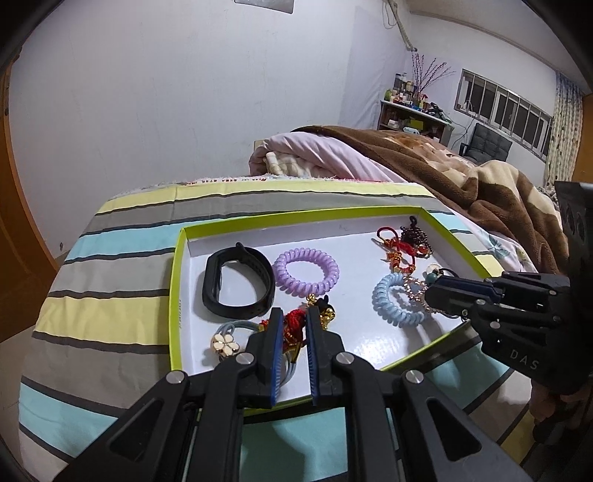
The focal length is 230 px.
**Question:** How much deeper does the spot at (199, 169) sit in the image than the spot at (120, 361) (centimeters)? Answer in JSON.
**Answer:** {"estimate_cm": 97.3}

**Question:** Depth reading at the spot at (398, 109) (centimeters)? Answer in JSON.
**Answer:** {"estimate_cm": 184.7}

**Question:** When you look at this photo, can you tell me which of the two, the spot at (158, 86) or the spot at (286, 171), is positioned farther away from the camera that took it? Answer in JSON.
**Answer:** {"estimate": "spot at (158, 86)"}

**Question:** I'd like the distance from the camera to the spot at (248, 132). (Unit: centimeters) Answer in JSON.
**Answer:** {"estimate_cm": 115.3}

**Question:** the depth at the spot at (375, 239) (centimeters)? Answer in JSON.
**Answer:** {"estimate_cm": 24.3}

